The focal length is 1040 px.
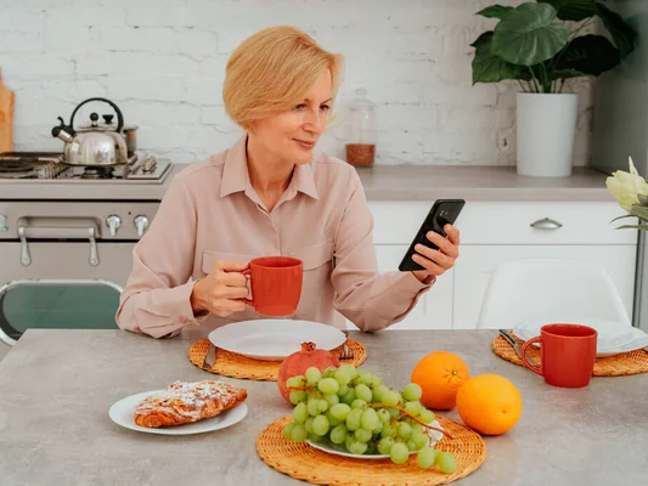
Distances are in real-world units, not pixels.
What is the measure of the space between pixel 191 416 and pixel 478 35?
267cm

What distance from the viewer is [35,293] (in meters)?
3.35

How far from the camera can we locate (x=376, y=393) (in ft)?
4.40

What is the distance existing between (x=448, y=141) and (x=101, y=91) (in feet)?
4.26

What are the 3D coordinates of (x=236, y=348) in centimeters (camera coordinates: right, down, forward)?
(-16, 19, 185)

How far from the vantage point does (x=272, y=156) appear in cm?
226

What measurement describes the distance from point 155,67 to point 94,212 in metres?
0.80

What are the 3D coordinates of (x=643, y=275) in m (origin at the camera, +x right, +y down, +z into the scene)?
(1.02, 0.10, 3.32)

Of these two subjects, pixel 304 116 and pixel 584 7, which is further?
pixel 584 7

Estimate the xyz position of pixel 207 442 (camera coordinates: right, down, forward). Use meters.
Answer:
(-0.16, 0.28, 1.45)

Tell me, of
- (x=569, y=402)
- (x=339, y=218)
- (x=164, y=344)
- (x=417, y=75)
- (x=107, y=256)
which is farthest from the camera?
(x=417, y=75)

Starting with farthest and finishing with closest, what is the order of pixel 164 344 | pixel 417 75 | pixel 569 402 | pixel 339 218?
pixel 417 75, pixel 339 218, pixel 164 344, pixel 569 402

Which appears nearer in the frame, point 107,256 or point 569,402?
point 569,402

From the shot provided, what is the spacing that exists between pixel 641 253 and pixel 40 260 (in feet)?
6.28

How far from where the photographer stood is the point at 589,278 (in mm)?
2438

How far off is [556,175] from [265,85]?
1724 mm

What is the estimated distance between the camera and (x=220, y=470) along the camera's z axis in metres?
1.36

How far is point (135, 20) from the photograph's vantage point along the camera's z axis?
377 centimetres

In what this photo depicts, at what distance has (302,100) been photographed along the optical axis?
2154 millimetres

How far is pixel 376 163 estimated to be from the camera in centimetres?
391

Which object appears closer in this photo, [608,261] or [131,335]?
[131,335]

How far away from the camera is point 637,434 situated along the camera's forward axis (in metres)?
1.51

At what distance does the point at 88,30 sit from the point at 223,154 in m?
1.67
